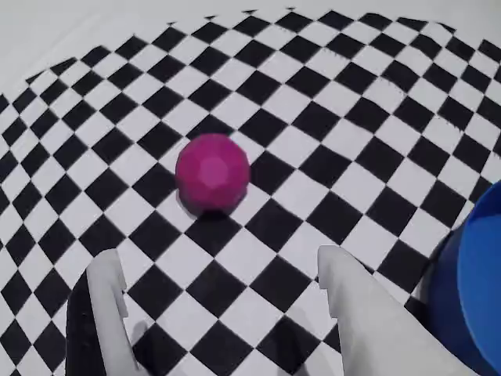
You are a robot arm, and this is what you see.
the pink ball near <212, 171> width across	1.3 in
